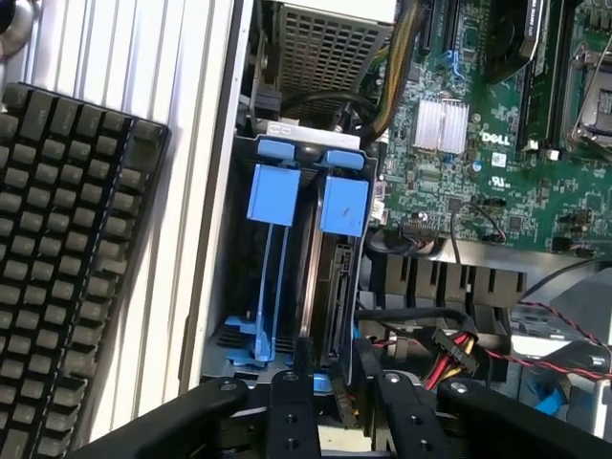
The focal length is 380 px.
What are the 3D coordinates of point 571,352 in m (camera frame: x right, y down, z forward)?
(0.147, 0.066, 0.206)

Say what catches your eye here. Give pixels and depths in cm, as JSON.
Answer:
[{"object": "empty blue carrier", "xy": [273, 196], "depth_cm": 17.5}, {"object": "upright disk", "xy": [312, 258], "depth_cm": 18.6}]

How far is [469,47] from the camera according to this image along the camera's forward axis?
331 mm

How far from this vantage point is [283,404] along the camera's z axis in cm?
9.1

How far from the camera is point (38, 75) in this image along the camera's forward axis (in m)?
0.318

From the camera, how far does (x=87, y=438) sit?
0.309 m

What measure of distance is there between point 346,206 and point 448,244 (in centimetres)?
18.7

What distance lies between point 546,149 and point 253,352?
29.5 centimetres

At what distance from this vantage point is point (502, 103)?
13.11 inches

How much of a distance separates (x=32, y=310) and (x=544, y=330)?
0.392 m

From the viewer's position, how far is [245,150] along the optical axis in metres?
0.179

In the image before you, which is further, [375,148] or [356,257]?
[375,148]

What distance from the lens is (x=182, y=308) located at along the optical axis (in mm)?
324

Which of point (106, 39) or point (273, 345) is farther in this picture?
point (106, 39)

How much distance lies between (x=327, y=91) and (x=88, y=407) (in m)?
0.306

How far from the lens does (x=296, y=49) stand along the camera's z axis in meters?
0.204

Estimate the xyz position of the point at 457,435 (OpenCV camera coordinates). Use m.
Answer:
(0.038, 0.051, 0.094)

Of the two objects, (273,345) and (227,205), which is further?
(273,345)
